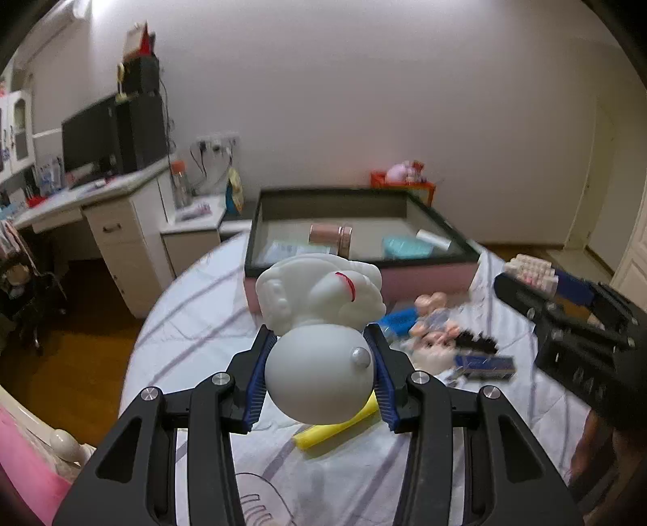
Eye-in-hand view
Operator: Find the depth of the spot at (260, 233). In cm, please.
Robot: 35.6 cm
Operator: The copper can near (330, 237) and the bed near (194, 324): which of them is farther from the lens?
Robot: The copper can
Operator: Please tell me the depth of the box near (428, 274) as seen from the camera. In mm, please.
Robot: 259 mm
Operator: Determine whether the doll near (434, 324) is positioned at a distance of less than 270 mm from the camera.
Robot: Yes
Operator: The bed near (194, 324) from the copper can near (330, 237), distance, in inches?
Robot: 7.4 in
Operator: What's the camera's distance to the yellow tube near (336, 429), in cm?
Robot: 14.3 cm
